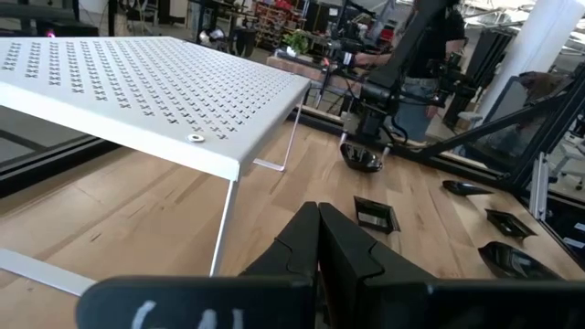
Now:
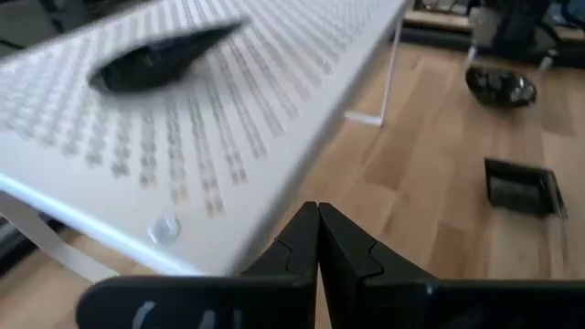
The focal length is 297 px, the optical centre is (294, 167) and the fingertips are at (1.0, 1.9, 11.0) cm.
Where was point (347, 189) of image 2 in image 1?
[260, 209]
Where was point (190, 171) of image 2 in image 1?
[199, 121]
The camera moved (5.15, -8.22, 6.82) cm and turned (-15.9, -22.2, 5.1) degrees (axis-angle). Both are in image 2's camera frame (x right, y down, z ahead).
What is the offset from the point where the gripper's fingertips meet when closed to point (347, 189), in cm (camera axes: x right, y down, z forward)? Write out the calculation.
Match in image 1: (260, 209)
Lens distortion: small
Without the rotation = (260, 209) rotated by (15.9, 22.2, -5.1) degrees = (378, 123)
Shift in y = 123 - 189 = -66 px
Pixels from centre = 123 - 167 = -44 px
Depth = (focal length * move down - pixels from centre * move ahead) / shift = (297 * (-8.22) - (-44) * 6.82) / (-66) = (-2441.34 - (-300.08)) / (-66) = -2141.26 / (-66) = 32.4 cm
Right of the camera = (x - centre x) * depth / focal length = (347 - 294) * 32.4 / 297 = 5.8 cm
Down from the camera = (y - centre y) * depth / focal length = (189 - 167) * 32.4 / 297 = 2.4 cm
Offset = (right, down, depth) - fingertips = (5.8, 2.4, 32.4) - (1.0, 1.9, 11.0) = (4.8, 0.5, 21.4) cm
Would closing now pinch that exact spot? no
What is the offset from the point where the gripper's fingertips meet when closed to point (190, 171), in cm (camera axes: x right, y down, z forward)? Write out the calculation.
Match in image 1: (199, 121)
Lens distortion: small
Without the rotation = (199, 121) rotated by (15.9, 22.2, -5.1) degrees = (307, 38)
Shift in y = 38 - 171 = -133 px
Pixels from centre = 38 - 167 = -129 px
Depth = (focal length * move down - pixels from centre * move ahead) / shift = (297 * (-8.22) - (-129) * 6.82) / (-133) = (-2441.34 - (-879.78)) / (-133) = -1561.56 / (-133) = 11.7 cm
Right of the camera = (x - centre x) * depth / focal length = (190 - 294) * 11.7 / 297 = -4.1 cm
Down from the camera = (y - centre y) * depth / focal length = (171 - 167) * 11.7 / 297 = 0.2 cm
Offset = (right, down, depth) - fingertips = (-4.1, 0.2, 11.7) - (1.0, 1.9, 11.0) = (-5.1, -1.7, 0.7) cm
Would closing now pinch that exact spot? no
